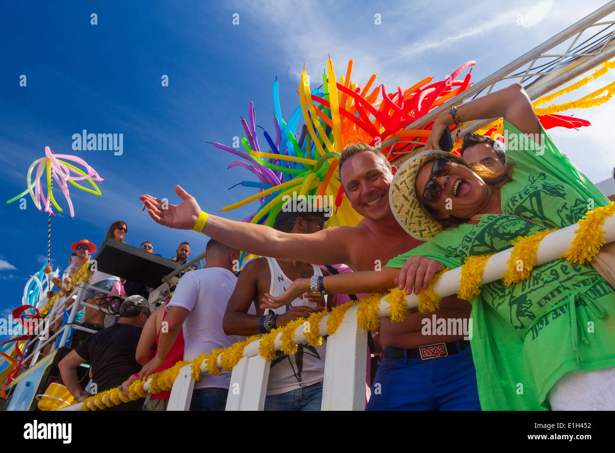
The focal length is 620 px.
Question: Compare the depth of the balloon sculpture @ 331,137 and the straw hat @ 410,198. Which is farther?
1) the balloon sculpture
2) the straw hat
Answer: 1) the balloon sculpture

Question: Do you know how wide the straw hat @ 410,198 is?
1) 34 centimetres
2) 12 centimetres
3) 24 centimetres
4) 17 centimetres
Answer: 3) 24 centimetres

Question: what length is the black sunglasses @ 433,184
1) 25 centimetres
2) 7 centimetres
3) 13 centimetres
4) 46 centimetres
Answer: 3) 13 centimetres

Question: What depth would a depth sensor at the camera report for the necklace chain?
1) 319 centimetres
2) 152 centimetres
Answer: 2) 152 centimetres

